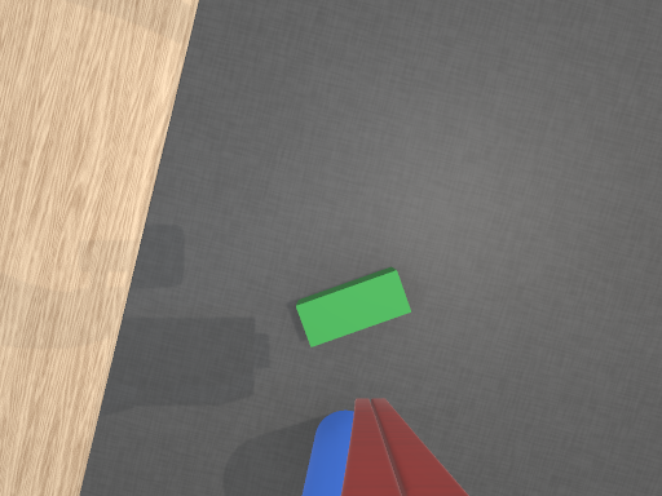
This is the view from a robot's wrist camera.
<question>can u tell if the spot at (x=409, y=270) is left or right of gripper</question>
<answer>Right.</answer>
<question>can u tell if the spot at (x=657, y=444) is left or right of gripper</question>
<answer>Right.</answer>
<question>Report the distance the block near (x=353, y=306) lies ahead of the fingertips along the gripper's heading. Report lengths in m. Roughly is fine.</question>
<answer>0.11 m.</answer>
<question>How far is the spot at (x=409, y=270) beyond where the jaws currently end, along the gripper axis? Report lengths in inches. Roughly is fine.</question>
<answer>5 in.</answer>
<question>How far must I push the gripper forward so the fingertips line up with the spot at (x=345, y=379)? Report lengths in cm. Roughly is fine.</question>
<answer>13 cm.</answer>
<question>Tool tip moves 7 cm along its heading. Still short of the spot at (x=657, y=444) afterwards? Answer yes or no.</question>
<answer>Yes.</answer>
